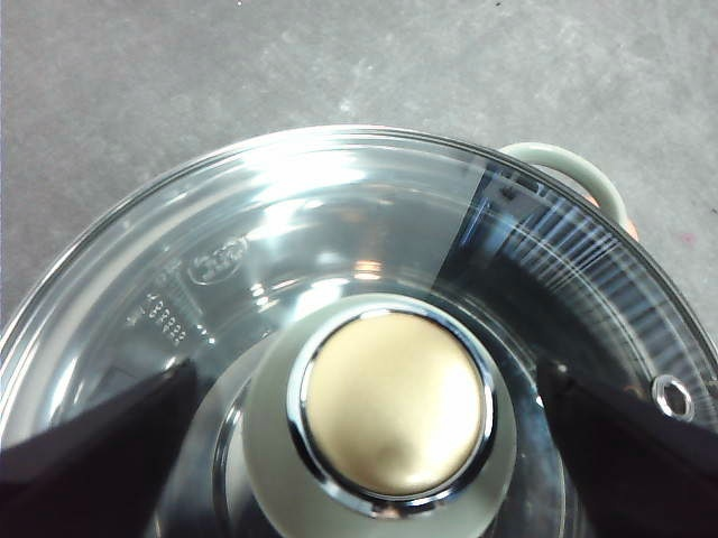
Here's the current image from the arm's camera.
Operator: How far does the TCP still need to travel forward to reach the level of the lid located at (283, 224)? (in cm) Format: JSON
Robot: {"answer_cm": 9.7}
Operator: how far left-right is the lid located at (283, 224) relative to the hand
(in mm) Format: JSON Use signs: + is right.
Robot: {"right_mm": -36}
